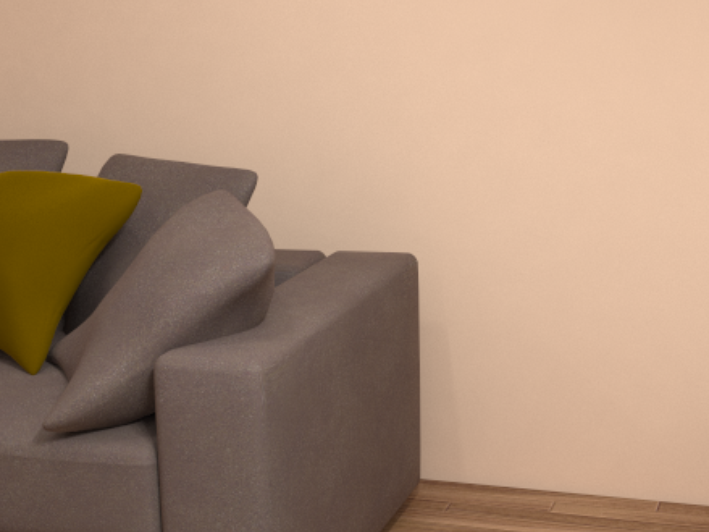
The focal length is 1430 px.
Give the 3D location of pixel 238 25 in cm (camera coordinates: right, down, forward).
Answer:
(-35, -72, 437)

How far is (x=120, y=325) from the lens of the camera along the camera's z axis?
3152mm

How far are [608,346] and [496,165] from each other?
2.00ft

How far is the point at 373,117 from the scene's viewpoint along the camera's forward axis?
430cm

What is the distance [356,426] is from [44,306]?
33.5 inches

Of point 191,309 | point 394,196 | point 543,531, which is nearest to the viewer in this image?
point 191,309

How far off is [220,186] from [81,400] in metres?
0.85

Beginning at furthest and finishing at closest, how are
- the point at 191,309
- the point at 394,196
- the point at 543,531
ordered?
the point at 394,196 > the point at 543,531 > the point at 191,309

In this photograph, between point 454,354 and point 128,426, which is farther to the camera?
point 454,354

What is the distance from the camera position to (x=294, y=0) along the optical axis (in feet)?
14.1

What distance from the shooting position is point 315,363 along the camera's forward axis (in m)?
3.28

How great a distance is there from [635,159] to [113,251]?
4.79 feet

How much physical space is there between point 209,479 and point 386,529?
113 cm

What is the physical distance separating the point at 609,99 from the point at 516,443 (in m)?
1.05

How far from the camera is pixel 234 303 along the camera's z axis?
313 cm

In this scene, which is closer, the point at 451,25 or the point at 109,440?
the point at 109,440

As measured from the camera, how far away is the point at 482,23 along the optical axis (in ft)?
13.6

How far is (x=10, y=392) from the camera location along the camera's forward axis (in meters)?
3.45

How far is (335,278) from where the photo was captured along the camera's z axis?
149 inches

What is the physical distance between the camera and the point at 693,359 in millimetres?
4155

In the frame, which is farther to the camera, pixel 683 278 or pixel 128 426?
pixel 683 278

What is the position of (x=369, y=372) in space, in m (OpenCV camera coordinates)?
(0.04, 0.27, 3.68)

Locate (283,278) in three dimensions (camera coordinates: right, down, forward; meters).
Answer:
(-0.20, 0.04, 3.98)
